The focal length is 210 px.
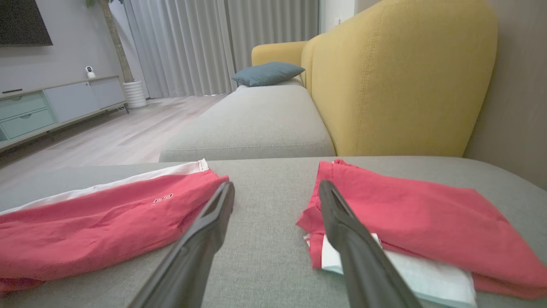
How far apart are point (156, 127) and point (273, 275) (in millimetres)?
2344

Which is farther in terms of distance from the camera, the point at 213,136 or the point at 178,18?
the point at 178,18

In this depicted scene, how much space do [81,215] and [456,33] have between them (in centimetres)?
71.0

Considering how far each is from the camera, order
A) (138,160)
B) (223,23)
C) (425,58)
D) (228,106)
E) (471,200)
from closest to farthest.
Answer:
(471,200) → (425,58) → (228,106) → (138,160) → (223,23)

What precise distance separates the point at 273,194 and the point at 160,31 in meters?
4.247

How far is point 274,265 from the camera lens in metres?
0.210

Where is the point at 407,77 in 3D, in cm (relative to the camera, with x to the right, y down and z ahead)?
(28.6, -20.2, 44.6)

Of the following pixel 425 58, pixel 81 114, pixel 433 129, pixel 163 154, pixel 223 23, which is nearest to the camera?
pixel 425 58

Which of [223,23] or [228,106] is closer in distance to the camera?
[228,106]

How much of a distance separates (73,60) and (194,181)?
3.277 m

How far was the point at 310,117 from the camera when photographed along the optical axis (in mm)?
783

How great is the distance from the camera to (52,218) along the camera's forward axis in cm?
24.2

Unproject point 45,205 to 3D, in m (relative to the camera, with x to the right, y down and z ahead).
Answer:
(-0.284, 0.042, 0.249)

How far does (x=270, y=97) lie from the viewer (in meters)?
1.101

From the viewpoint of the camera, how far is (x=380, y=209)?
223mm

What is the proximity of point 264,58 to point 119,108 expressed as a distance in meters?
2.222

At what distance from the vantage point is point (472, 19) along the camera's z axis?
39.4 centimetres

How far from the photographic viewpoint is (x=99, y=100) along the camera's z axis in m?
2.378

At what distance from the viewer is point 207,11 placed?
3.180m

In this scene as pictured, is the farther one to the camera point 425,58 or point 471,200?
point 425,58

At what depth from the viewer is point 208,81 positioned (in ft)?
12.077

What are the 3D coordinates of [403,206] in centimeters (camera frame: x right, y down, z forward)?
(13.5, 3.7, 21.7)

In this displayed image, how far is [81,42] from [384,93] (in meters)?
3.550
